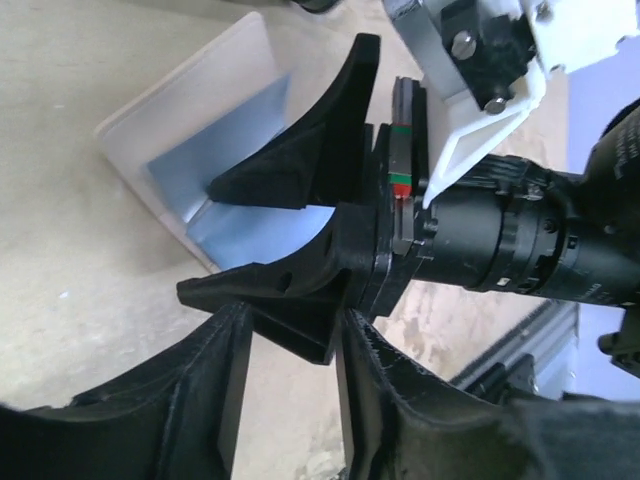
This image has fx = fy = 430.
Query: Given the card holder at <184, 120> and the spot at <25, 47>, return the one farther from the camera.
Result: card holder at <184, 120>
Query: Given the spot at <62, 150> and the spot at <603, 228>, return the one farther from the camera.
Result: spot at <62, 150>
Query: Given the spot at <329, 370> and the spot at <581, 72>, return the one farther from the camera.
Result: spot at <581, 72>
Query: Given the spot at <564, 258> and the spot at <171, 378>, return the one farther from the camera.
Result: spot at <564, 258>
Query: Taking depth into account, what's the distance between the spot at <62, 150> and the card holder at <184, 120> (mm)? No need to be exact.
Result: 63
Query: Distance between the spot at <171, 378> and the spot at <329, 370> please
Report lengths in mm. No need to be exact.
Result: 269
